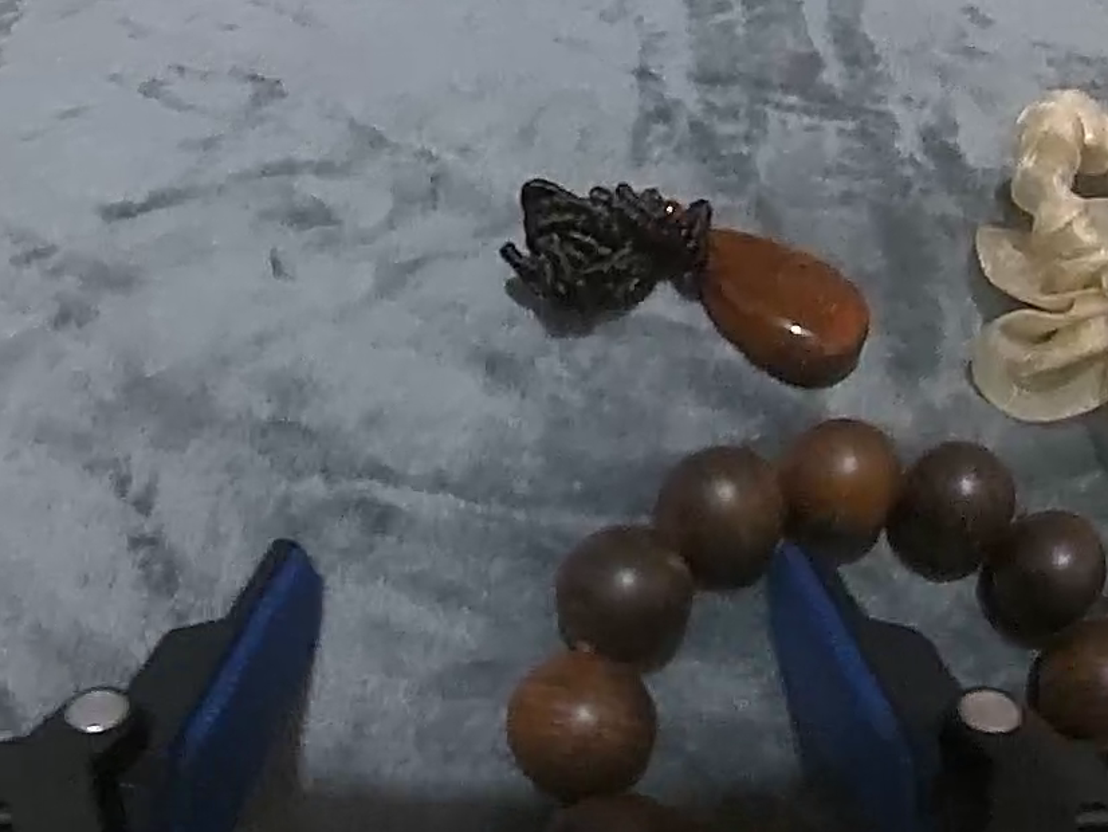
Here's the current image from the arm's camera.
Input: Taking the brown pendant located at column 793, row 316 as the fixed target, in which direction, right or left, must the cream scrunchie travel within the frame?
Output: left
Input: Is the brown pendant wider than 1.7 cm in width?
Output: yes
